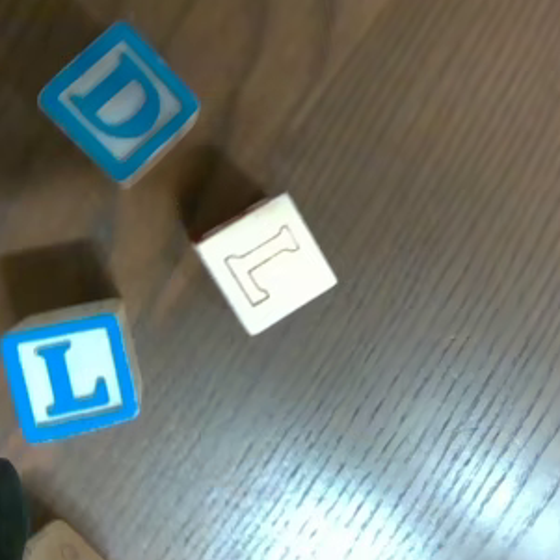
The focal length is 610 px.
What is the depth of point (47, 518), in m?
0.192
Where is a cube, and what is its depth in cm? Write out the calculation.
Location: (259, 252)
Edge pixels: (239, 218), (294, 309)
Span in pixels = √((294 − 239)² + (309 − 218)²) = 106 px
Physical span ≈ 3.0 cm
Distance from the camera = focal length × physical span / span in pixels = 610 × 3.0 / 106 = 17.3 cm
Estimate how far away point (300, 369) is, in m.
0.209
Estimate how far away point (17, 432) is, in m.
0.188
